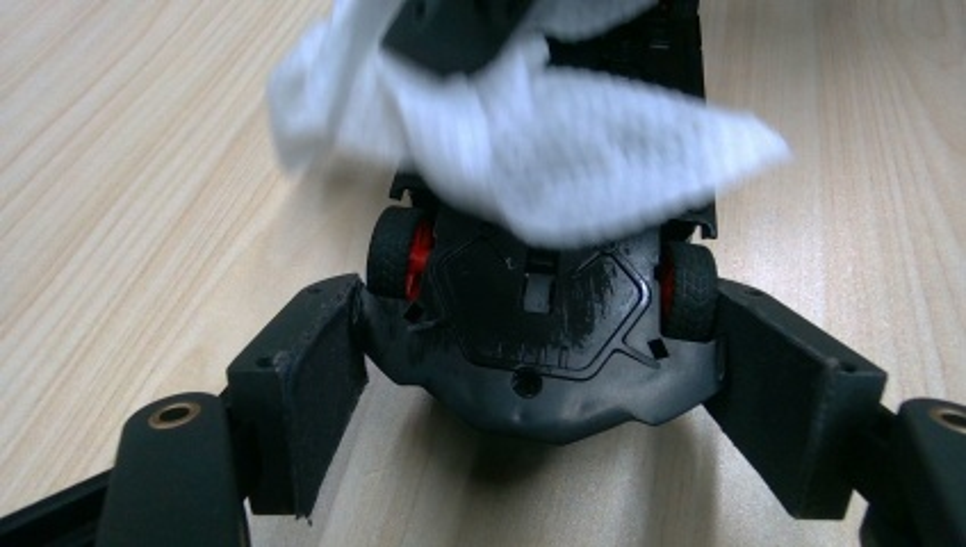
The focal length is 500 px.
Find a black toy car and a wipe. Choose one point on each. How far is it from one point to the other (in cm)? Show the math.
Black toy car: at (536, 331), depth ≈ 7.8 cm
Wipe: at (536, 137), depth ≈ 8.1 cm
Difference in the image plane ≈ 3.2 cm
Depth difference = 8.1 − 7.8 = 0.3 cm
Distance = √(difference in the image plane² + depth difference²) = √(3.2² + 0.3²) = 3.2 cm
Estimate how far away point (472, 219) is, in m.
0.09
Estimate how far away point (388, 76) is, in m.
0.10
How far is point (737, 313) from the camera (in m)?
0.08
